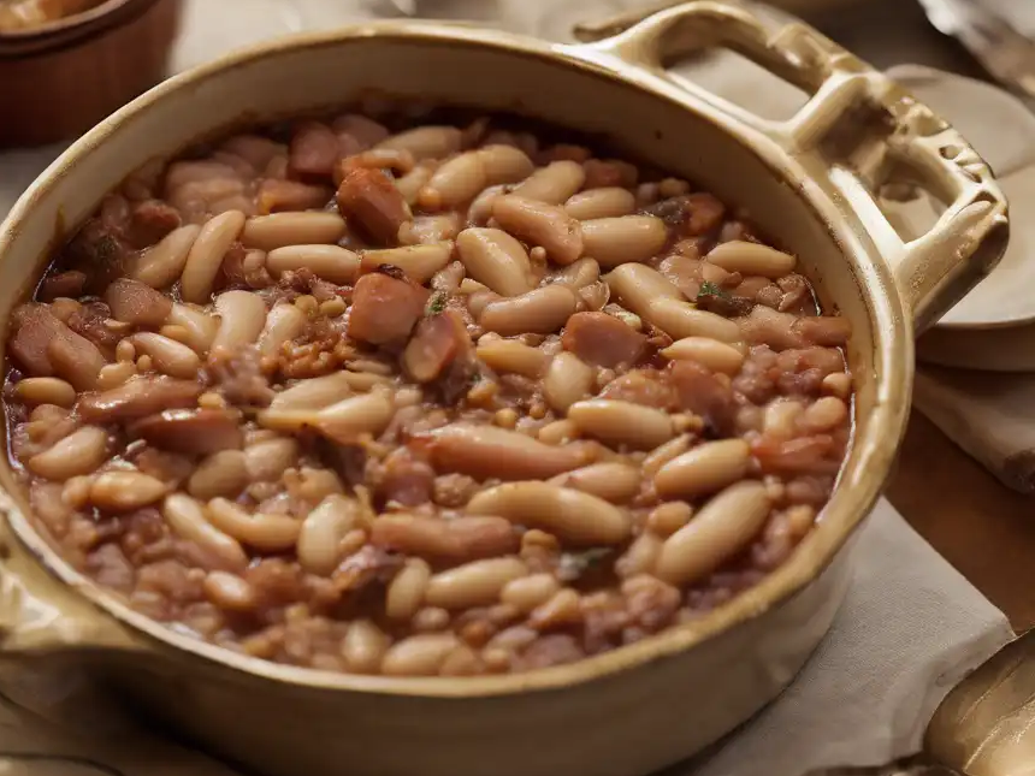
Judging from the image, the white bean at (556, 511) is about 0.038 m long.
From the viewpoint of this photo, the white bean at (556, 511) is 0.610 m away.
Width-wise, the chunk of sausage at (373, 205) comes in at 0.016 m.
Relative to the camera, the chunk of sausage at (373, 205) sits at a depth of 0.682 m.
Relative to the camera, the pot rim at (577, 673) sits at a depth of 0.559 m.
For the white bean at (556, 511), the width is 0.011 m.
